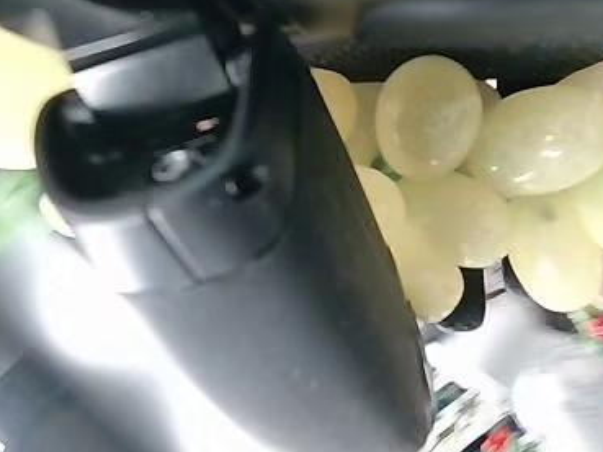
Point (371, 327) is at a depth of 7.2 centimetres.
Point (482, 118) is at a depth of 9.1 centimetres.
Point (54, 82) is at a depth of 8.7 centimetres.
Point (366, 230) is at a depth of 7.0 centimetres.
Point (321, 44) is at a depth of 7.7 centimetres.
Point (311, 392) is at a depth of 7.2 centimetres.
